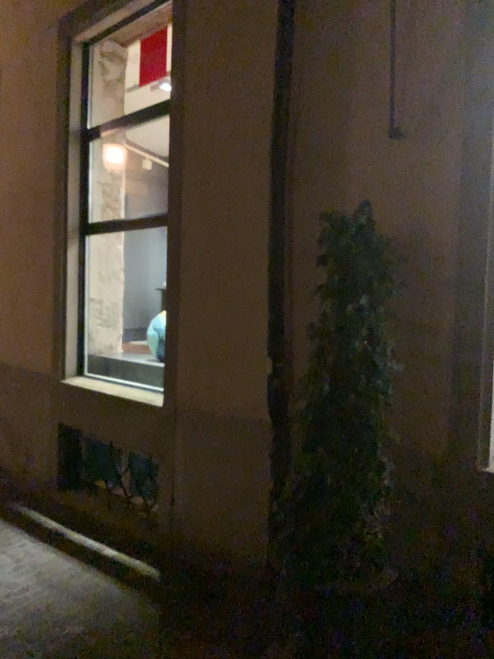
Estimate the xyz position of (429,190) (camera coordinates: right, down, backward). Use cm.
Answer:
(92, -66, -276)

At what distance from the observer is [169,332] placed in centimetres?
386

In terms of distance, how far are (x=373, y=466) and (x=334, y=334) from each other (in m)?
0.62

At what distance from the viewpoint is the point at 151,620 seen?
3.04m

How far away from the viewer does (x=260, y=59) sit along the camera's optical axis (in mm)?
3402

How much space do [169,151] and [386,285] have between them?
2055mm

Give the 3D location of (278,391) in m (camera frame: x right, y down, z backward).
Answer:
(0.19, 0.41, -3.29)

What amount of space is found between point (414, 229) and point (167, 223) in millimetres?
1828

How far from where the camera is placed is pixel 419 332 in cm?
281

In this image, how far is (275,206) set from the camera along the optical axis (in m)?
3.35

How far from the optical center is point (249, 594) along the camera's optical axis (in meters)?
3.26

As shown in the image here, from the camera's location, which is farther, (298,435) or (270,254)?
(270,254)

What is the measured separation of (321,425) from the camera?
8.54ft

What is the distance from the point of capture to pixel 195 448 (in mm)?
3750

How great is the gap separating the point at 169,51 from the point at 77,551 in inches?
143

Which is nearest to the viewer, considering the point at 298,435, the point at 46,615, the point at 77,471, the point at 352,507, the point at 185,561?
the point at 352,507

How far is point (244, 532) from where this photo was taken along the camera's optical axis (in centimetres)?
351

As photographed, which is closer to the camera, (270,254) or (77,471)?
(270,254)

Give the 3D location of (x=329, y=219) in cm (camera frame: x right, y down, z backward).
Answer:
(40, -49, -263)

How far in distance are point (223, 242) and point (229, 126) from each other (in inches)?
29.2

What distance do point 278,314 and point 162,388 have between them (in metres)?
1.10

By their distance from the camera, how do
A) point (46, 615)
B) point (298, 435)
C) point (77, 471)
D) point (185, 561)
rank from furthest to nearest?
point (77, 471)
point (185, 561)
point (46, 615)
point (298, 435)
